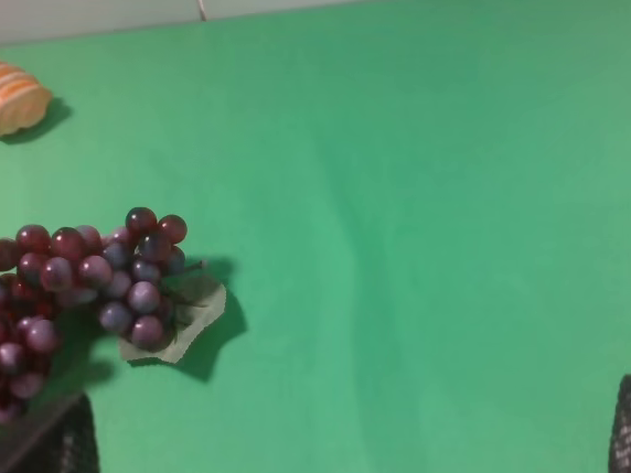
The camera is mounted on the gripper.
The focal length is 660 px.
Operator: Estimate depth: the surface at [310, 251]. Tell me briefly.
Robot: About 43.2 centimetres.
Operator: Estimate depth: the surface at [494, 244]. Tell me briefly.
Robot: About 42.2 centimetres.
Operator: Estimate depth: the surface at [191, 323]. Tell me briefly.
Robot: About 38.0 centimetres.
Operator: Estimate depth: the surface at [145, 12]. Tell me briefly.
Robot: About 61.1 centimetres.
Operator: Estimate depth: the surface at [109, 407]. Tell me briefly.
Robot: About 37.0 centimetres.
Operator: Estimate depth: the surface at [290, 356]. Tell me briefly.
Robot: About 38.0 centimetres.
